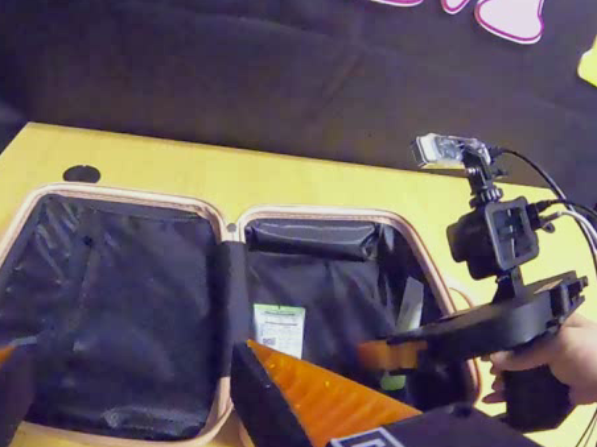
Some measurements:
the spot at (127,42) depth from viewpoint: 46.0 centimetres
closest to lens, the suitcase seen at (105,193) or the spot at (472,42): The suitcase seen at (105,193)
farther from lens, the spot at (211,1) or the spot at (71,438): The spot at (211,1)
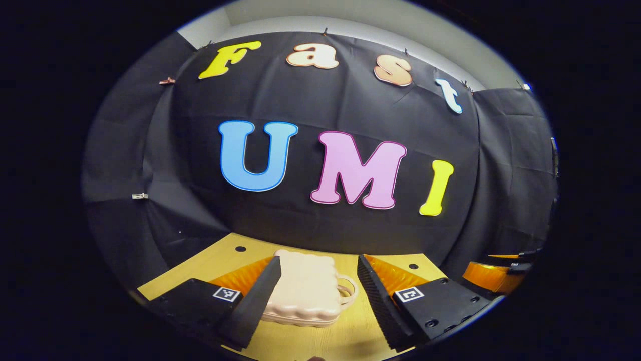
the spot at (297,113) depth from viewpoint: 56.1 centimetres
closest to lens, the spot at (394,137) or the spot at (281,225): The spot at (394,137)
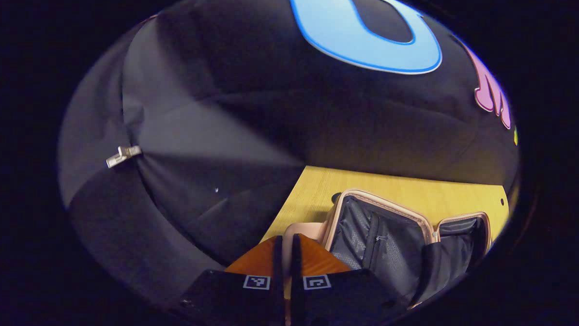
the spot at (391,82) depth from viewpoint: 20.1 centimetres
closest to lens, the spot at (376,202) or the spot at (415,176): The spot at (376,202)
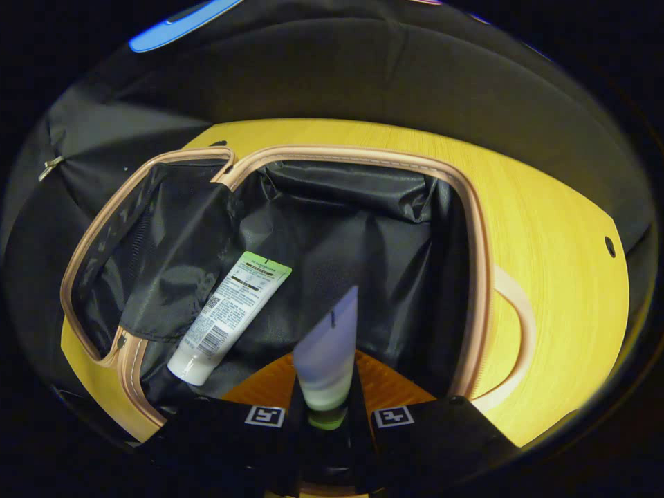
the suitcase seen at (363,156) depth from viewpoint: 18.8 centimetres
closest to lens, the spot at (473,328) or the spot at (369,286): The spot at (473,328)
